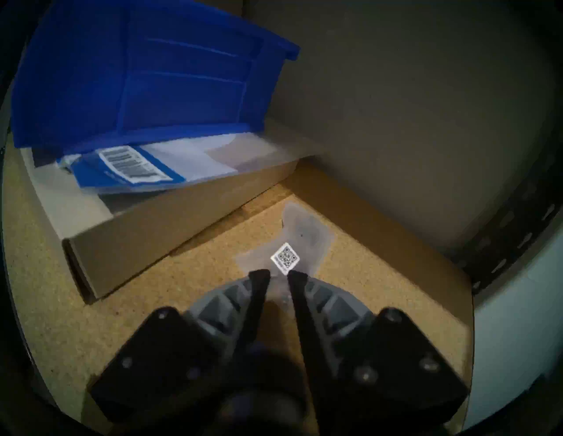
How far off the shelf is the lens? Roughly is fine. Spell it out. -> eleven centimetres
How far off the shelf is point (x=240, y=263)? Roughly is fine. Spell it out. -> zero centimetres
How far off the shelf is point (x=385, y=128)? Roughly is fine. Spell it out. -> eight centimetres
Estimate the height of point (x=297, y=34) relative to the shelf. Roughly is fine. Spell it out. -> fourteen centimetres
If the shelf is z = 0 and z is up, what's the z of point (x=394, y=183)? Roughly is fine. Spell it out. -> three centimetres
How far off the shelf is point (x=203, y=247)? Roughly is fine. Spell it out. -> zero centimetres
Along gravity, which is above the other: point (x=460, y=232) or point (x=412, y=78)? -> point (x=412, y=78)
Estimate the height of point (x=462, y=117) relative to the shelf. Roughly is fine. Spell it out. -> thirteen centimetres
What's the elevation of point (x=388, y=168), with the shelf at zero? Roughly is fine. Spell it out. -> four centimetres
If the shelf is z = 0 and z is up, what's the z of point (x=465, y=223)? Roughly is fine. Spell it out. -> four centimetres
